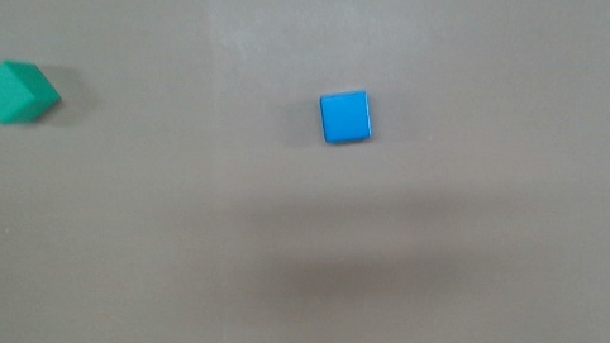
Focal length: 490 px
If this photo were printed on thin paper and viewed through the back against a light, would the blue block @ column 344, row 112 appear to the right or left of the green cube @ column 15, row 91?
Left
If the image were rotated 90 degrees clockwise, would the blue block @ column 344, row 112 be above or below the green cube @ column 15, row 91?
Below
